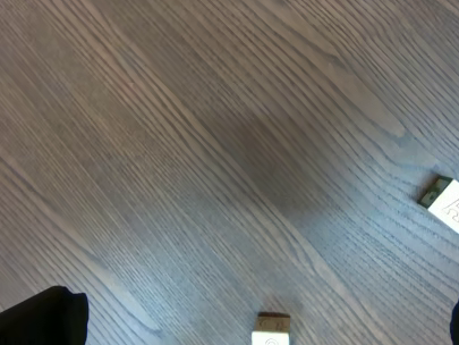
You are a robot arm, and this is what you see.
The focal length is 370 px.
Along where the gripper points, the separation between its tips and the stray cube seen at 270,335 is 0.143 m.
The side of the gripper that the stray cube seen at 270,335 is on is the right.
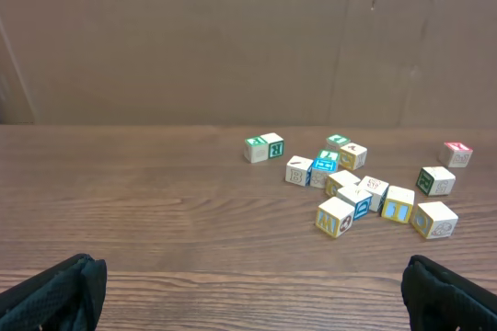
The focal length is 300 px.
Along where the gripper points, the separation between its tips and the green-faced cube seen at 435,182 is 0.274 m.
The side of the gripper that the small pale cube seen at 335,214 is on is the right.
